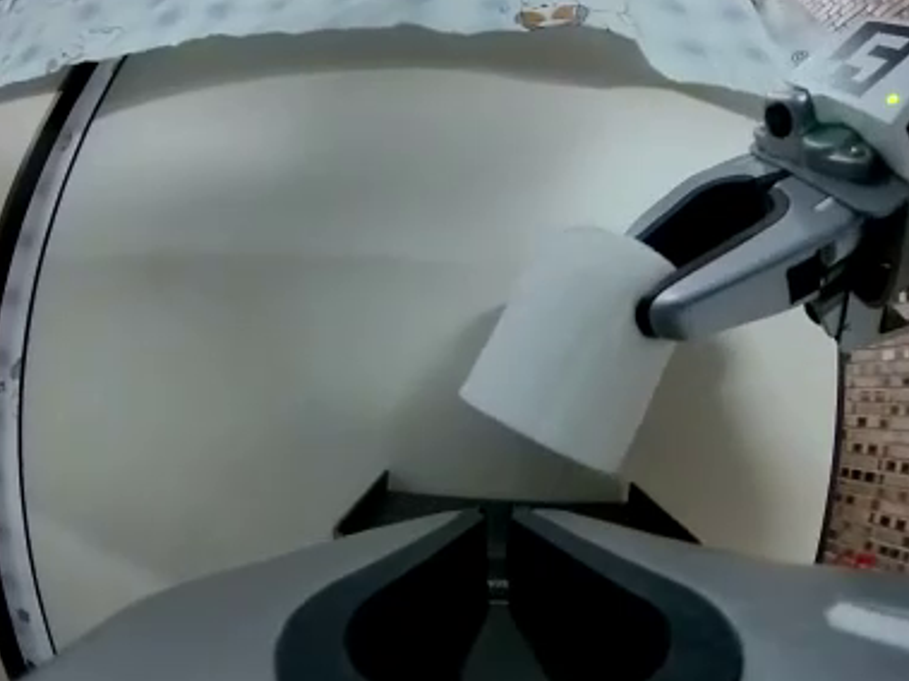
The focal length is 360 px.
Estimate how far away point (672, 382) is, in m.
0.26
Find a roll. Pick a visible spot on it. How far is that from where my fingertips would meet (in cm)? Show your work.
Where the fingertips would meet: at (524, 508), depth ≈ 11.0 cm
Roll: at (569, 370), depth ≈ 15.1 cm
Forward = object depth − fingertip depth = 15.1 − 11.0 = 4.1 cm
Right of the fingertips ≈ 2.2 cm
Down from the fingertips ≈ -4.1 cm
Distance = √(forward² + right² + down²) = √(4.1² + 2.2² + (-4.1)²) = 6.2 cm
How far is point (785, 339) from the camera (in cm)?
27.0
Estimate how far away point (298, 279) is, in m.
0.25
